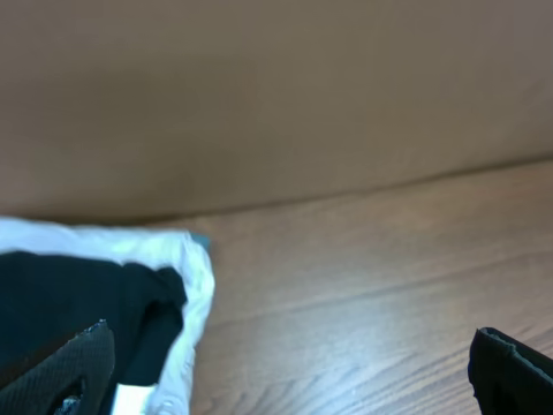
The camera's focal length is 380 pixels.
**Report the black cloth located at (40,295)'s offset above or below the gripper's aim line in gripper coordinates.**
6.1 in down

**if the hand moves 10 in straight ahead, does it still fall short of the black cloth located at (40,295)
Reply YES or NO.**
NO

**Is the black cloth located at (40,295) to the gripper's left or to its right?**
left

